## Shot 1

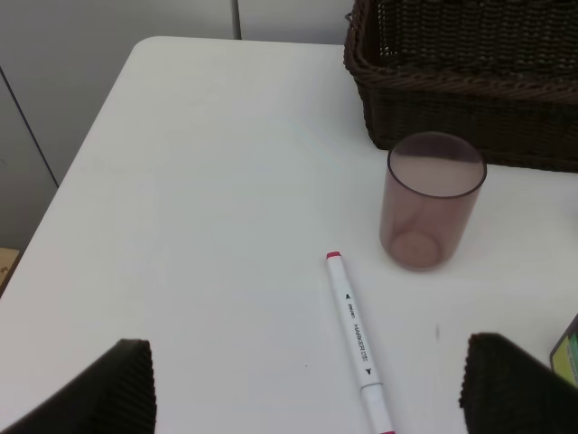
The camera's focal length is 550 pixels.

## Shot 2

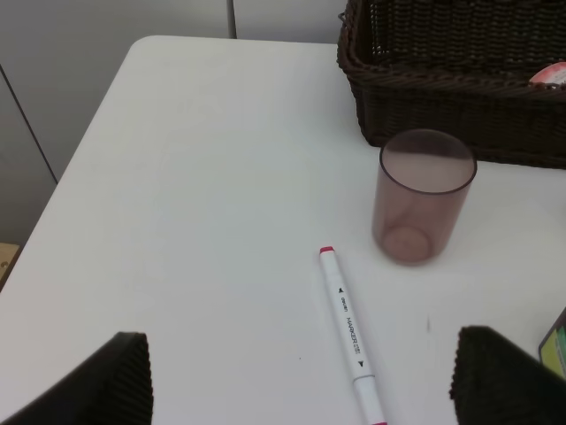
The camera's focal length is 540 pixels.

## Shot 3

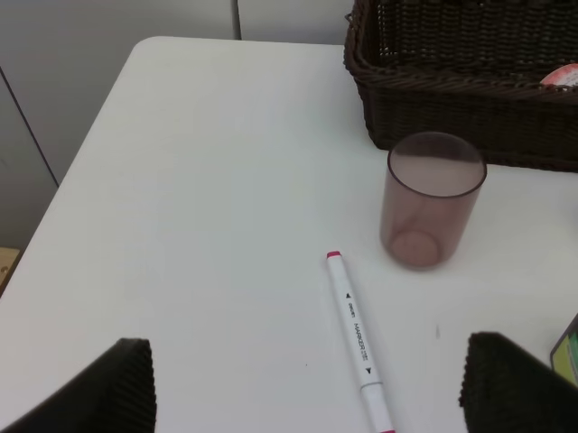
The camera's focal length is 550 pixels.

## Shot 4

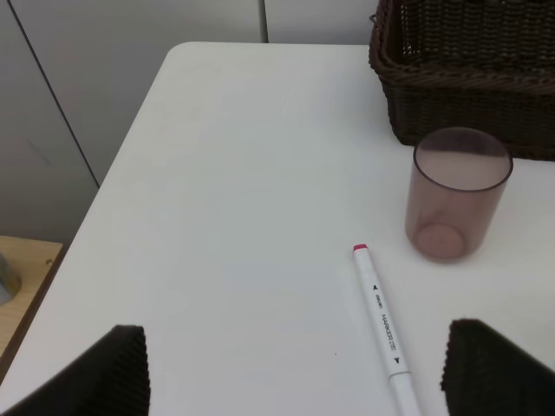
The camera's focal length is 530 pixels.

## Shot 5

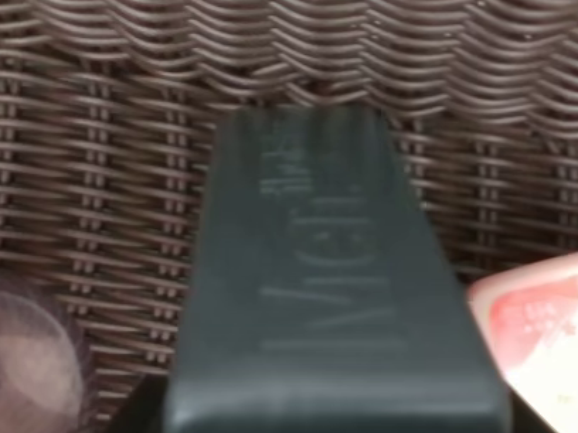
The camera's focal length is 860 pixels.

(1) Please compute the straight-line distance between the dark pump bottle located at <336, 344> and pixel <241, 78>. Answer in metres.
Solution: 0.144
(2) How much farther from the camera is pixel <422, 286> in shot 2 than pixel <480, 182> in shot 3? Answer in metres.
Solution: 0.056
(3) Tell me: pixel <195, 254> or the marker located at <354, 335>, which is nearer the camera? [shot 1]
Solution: marker located at <354, 335>
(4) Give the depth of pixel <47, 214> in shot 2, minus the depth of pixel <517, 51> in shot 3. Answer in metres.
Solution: -0.117
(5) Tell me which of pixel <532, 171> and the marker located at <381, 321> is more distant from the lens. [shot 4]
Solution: pixel <532, 171>
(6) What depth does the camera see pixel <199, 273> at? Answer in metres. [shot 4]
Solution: 0.459
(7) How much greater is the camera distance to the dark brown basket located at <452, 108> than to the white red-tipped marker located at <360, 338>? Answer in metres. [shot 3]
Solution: 0.072
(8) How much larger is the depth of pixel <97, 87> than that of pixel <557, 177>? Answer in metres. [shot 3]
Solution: 0.266
